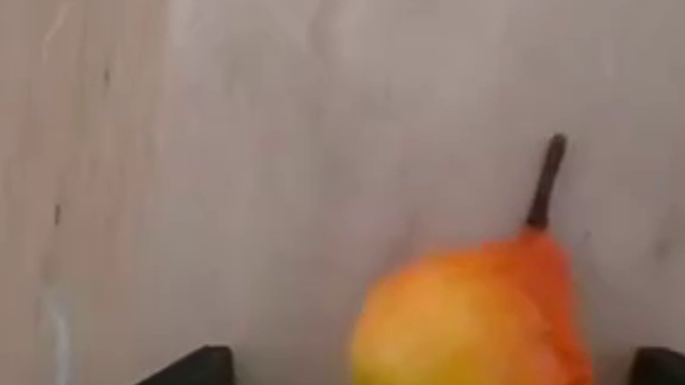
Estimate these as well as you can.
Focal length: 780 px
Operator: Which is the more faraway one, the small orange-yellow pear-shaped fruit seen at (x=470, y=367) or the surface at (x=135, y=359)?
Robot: The surface at (x=135, y=359).
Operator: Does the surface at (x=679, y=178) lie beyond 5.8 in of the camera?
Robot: No.
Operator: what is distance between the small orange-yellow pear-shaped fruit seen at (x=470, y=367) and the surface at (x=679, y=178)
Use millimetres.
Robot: Approximately 50 mm.
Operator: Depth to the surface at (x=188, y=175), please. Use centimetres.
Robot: Approximately 11.1 cm.
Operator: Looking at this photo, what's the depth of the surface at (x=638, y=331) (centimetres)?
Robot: Approximately 10.7 cm.
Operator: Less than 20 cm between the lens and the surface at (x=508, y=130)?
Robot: Yes.
